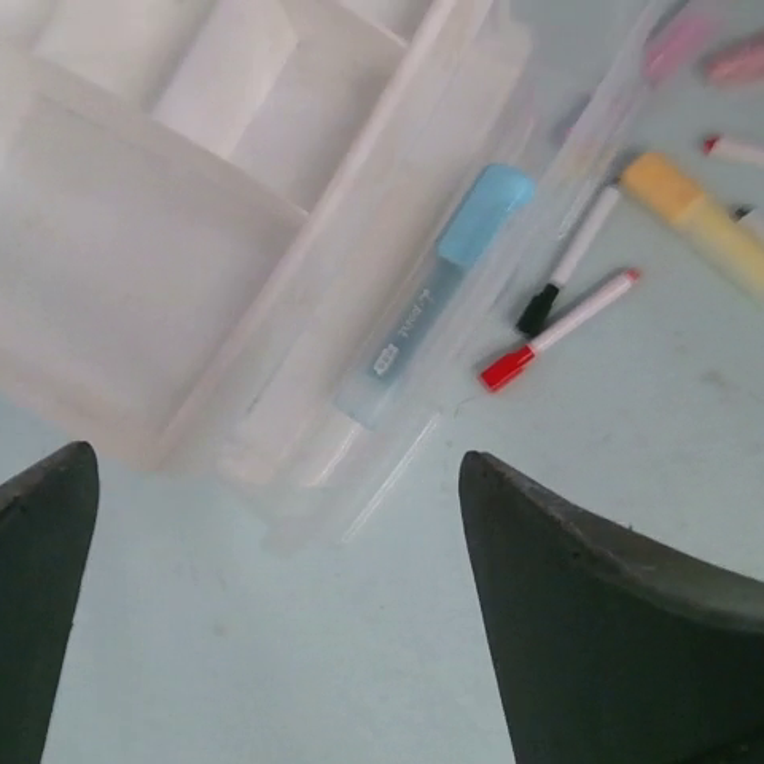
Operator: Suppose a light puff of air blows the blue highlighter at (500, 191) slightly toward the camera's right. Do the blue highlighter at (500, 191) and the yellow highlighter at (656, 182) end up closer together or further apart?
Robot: Closer together.
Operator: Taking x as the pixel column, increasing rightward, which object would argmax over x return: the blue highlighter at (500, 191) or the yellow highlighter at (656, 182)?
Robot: The yellow highlighter.
